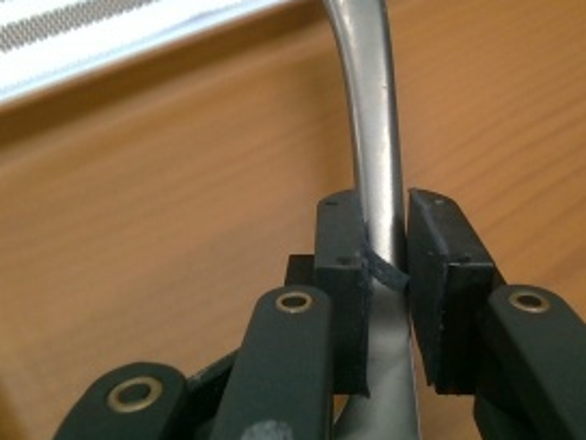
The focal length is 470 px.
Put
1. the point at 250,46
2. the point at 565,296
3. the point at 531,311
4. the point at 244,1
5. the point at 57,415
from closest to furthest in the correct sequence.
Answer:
the point at 531,311
the point at 57,415
the point at 565,296
the point at 250,46
the point at 244,1

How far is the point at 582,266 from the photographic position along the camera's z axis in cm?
14.1

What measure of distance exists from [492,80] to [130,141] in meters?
0.13

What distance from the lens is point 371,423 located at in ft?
0.29

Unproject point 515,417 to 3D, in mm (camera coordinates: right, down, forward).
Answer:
(33, 29, 66)

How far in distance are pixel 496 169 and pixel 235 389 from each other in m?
0.13

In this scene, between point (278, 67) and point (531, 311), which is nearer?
point (531, 311)

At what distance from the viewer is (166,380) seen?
0.203 ft

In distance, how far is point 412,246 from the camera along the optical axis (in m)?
0.10

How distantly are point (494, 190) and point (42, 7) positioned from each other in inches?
6.57

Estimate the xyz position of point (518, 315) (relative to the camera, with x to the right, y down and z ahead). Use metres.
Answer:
(0.034, 0.014, 0.067)

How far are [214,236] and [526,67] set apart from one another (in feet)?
0.46

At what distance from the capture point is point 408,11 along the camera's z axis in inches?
7.29

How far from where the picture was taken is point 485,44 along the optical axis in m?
0.18

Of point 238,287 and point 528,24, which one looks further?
point 528,24

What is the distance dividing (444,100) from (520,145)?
0.103 feet

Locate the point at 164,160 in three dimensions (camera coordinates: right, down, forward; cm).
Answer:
(-3.7, -1.7, 14.2)

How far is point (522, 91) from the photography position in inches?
6.80

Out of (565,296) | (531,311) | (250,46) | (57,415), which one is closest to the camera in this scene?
(531,311)

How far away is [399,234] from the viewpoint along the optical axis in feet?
0.33

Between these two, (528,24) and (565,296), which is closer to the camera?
(565,296)

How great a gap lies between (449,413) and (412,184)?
0.07 metres

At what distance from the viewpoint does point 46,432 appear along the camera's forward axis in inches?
4.17
